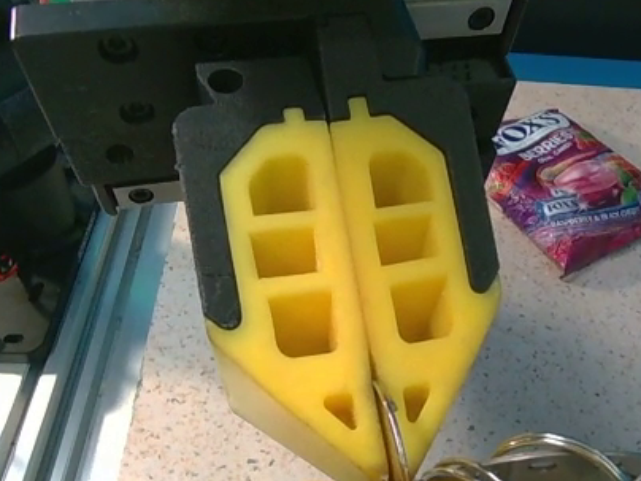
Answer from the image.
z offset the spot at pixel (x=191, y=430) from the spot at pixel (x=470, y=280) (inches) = 9.1
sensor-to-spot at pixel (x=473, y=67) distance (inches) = 5.9
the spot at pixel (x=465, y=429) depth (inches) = 13.5
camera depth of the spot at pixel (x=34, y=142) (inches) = 13.5
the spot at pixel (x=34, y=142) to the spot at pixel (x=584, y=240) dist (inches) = 13.8
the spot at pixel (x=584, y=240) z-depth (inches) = 16.8
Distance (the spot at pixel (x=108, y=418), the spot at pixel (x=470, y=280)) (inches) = 11.7
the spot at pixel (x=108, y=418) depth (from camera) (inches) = 13.7
